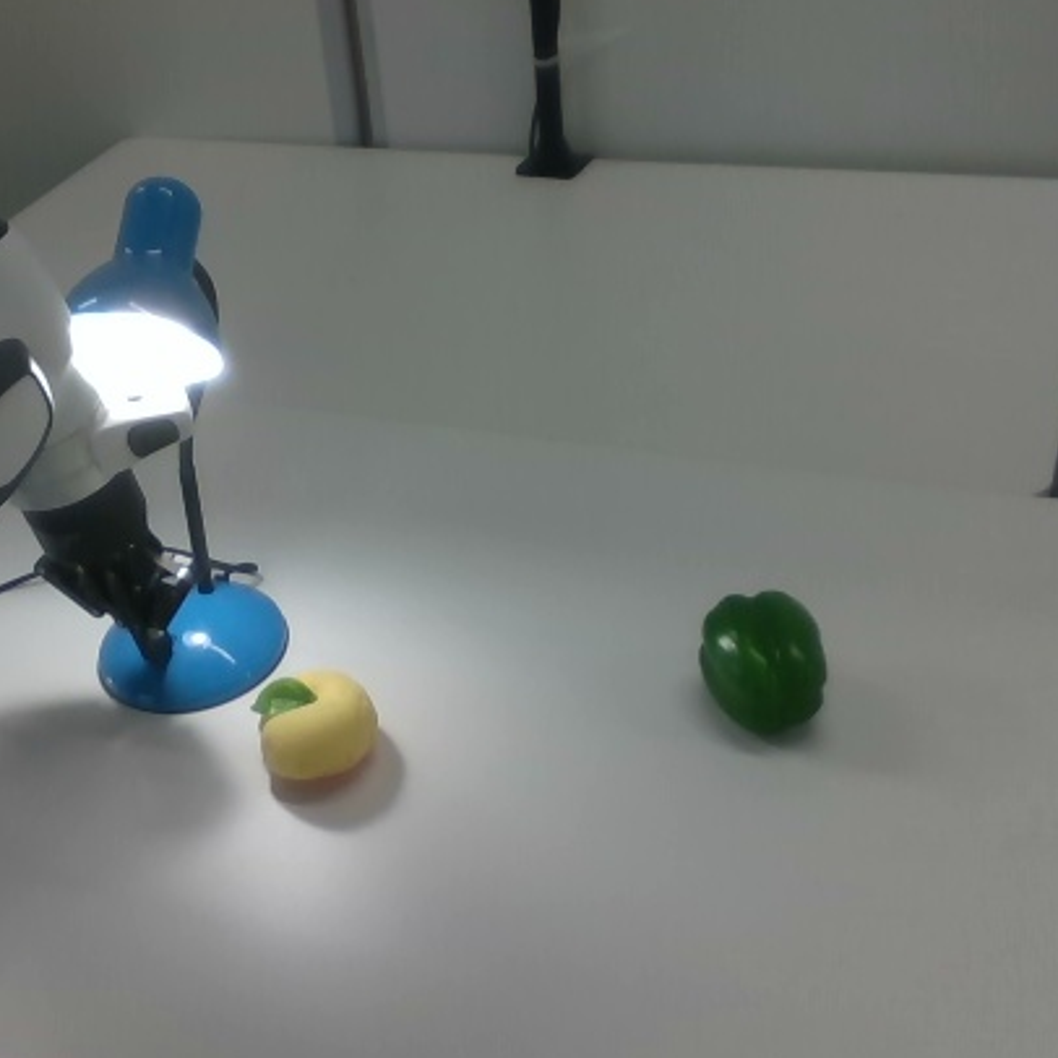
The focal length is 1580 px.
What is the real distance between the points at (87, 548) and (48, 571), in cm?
9.3
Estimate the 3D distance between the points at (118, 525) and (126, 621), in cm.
10.8
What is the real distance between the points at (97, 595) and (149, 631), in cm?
4.9
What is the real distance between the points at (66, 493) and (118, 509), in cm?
4.6
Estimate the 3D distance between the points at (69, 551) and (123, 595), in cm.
6.4
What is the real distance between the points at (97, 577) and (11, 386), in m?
0.23
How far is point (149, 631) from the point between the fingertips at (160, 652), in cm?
3.4
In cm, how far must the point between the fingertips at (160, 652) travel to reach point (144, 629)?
4.5
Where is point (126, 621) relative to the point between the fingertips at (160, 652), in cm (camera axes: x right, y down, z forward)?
-1.9, -2.5, -3.6
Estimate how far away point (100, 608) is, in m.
1.09
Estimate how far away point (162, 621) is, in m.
1.06
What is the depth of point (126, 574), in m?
1.04
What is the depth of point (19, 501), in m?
0.97
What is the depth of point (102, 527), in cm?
99.5
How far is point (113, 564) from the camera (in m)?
1.04
